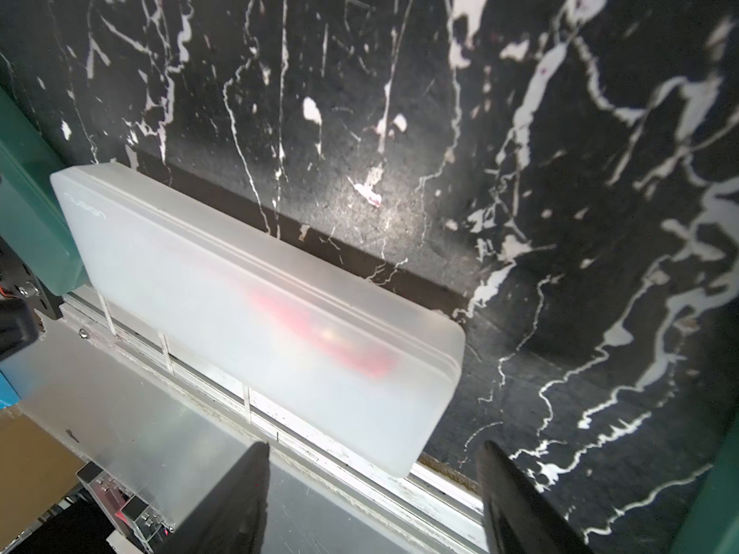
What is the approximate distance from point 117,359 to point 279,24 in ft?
0.98

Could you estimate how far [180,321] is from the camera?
5.71 inches

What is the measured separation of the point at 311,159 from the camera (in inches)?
4.40

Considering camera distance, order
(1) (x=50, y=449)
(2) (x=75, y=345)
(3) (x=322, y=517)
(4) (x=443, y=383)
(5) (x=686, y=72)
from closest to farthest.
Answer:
(5) (x=686, y=72) < (4) (x=443, y=383) < (3) (x=322, y=517) < (2) (x=75, y=345) < (1) (x=50, y=449)

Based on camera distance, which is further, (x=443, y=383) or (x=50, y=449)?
(x=50, y=449)

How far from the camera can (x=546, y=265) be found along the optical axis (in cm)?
9.4

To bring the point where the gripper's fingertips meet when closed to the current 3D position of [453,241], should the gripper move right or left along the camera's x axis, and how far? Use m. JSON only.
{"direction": "right", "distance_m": 0.026}

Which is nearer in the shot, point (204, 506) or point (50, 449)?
point (204, 506)

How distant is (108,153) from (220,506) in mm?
170

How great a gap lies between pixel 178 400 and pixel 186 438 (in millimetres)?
62

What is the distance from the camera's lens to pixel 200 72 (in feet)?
0.38

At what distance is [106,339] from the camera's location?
26.5cm

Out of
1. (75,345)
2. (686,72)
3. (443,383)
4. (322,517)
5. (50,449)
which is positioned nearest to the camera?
(686,72)

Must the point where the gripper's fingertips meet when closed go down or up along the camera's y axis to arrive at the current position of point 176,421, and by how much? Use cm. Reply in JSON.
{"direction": "down", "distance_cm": 7.1}

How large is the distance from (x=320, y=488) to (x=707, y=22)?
26.5cm

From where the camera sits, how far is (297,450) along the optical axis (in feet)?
0.71

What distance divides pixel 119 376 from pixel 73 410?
24.7 centimetres

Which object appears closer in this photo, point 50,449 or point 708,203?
point 708,203

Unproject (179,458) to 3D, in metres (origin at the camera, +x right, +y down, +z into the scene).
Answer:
(-0.199, 0.178, 0.329)

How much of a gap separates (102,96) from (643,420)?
247 mm

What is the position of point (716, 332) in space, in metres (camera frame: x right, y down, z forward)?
(0.095, 0.014, 0.082)

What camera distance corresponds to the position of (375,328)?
0.10m

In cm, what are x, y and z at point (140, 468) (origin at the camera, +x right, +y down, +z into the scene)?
(-31.6, 24.8, 43.2)

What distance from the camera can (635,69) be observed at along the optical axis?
0.223 feet

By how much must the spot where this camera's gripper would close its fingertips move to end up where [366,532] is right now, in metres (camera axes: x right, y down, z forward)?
(-0.004, 0.118, 0.124)

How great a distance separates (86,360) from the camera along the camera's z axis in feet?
1.04

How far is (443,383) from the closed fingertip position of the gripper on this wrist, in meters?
0.03
